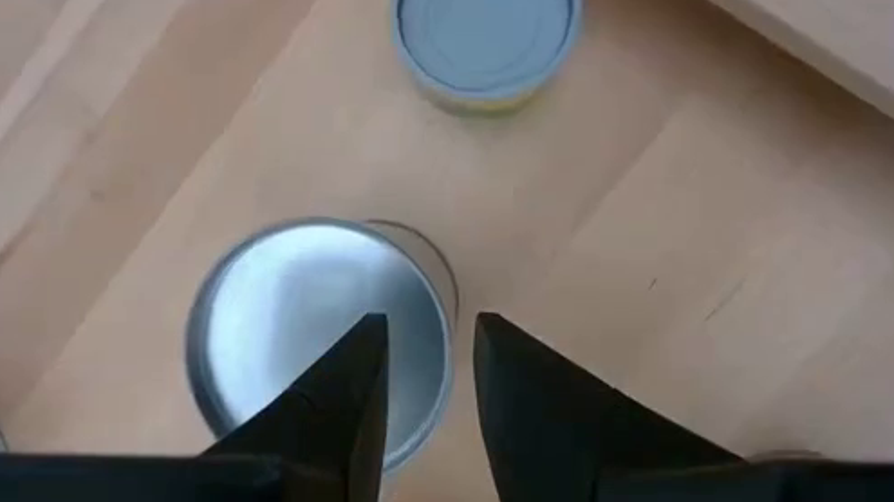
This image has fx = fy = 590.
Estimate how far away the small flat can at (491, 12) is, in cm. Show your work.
True span ≈ 6.4 cm
Edge pixels: (392, 12), (578, 12)
Span in pixels = 578 - 392 = 186 px
Depth = focal length * true span / span in pixels = 590 * 6.4 / 186 = 20.3 cm
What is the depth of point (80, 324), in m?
0.254
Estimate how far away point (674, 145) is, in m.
0.221
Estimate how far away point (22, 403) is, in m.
0.258
